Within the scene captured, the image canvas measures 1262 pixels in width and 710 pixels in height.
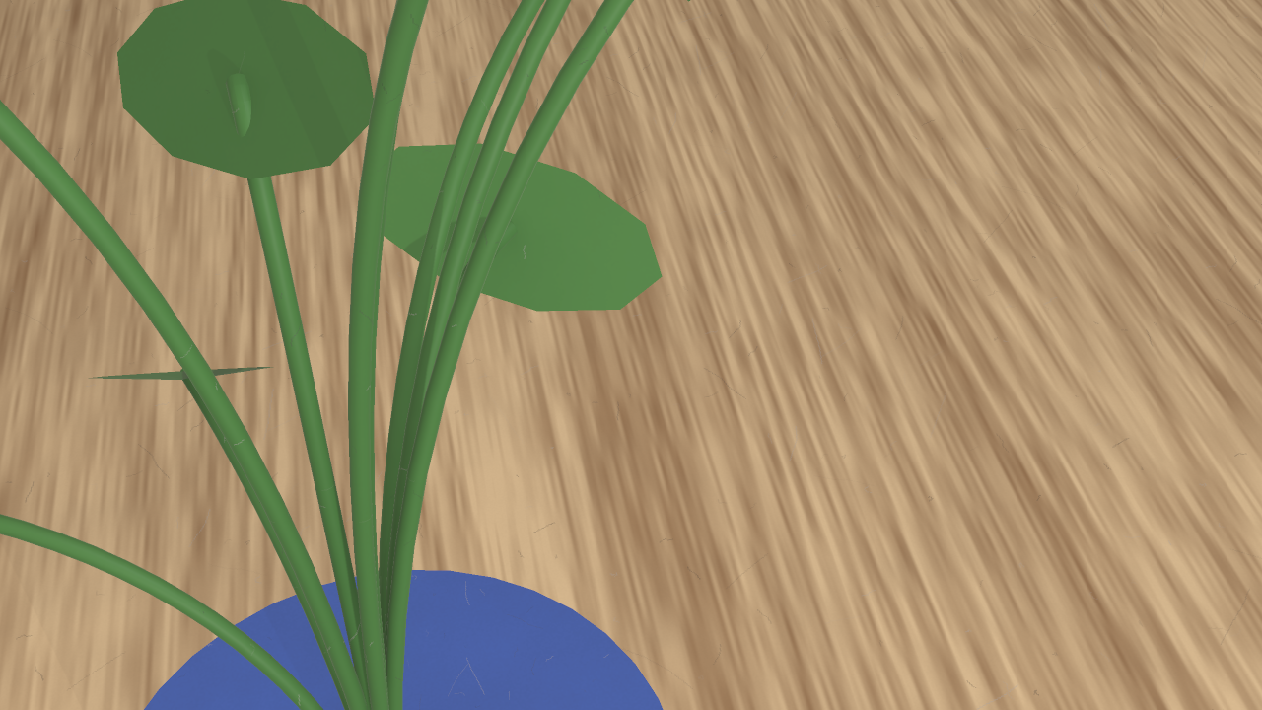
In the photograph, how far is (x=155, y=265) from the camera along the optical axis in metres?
0.719

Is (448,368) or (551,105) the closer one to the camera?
(551,105)

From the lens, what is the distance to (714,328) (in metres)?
0.683

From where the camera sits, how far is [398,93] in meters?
0.213

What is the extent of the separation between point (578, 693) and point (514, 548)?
205 mm

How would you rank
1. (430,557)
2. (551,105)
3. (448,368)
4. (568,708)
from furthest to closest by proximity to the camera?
(430,557)
(568,708)
(448,368)
(551,105)

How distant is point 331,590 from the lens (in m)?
0.411

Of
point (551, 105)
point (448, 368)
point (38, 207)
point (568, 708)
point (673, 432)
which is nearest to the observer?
point (551, 105)

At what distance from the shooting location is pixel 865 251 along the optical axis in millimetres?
724

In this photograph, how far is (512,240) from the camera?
12.54 inches

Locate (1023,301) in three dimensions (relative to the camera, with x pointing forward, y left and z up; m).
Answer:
(0.696, -0.182, 0.025)

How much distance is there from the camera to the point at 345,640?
399mm

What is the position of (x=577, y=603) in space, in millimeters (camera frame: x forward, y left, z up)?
(568, 20, -93)

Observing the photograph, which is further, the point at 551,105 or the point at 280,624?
the point at 280,624

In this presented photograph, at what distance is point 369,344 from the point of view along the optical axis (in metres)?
0.254

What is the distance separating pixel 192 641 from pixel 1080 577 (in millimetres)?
335

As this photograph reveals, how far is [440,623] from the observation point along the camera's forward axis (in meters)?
0.403

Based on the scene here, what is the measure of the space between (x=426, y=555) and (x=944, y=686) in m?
0.201

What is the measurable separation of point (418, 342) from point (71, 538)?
0.086 meters

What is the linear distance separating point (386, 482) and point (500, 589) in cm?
10.7

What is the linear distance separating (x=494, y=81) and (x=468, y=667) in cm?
16.7

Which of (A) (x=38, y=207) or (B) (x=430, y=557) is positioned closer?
(B) (x=430, y=557)

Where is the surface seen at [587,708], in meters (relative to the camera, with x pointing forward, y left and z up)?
(0.383, 0.011, -0.090)
